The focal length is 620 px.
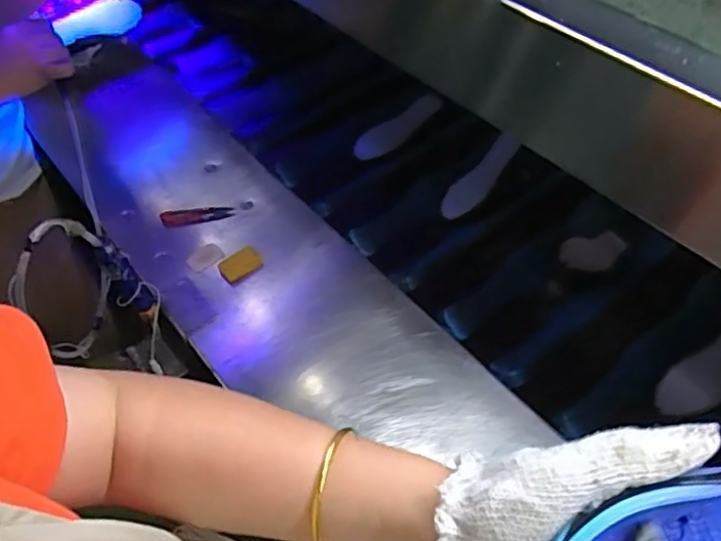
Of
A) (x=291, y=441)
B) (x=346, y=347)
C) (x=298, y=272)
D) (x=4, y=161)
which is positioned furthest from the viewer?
(x=4, y=161)

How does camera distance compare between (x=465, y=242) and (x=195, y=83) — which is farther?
(x=195, y=83)

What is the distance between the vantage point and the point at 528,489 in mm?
257

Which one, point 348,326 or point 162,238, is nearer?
point 348,326

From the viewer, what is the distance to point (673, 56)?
0.33m

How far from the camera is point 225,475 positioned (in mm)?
316

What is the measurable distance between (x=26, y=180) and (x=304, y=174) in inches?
18.47

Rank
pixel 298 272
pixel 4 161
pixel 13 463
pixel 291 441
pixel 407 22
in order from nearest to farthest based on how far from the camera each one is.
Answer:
pixel 13 463 → pixel 291 441 → pixel 407 22 → pixel 298 272 → pixel 4 161

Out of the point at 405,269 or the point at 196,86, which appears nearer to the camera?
the point at 405,269

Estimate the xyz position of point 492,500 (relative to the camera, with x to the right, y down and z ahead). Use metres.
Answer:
(0.056, 0.098, 0.261)

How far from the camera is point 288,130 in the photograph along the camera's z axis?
110.9cm

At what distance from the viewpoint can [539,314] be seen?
0.80 meters

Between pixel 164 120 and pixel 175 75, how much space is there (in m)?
0.18

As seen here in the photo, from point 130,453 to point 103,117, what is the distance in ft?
2.91

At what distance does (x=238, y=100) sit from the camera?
3.884 ft

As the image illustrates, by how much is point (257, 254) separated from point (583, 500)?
628 millimetres

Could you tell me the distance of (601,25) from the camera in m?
0.36

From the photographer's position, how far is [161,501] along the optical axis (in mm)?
321

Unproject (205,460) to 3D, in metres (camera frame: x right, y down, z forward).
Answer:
(-0.079, 0.097, 0.316)

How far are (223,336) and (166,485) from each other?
1.465ft

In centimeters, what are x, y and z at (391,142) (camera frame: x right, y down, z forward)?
(5.2, -21.1, 102.1)

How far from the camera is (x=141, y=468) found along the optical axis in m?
0.32

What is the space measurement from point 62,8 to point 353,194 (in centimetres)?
51.5
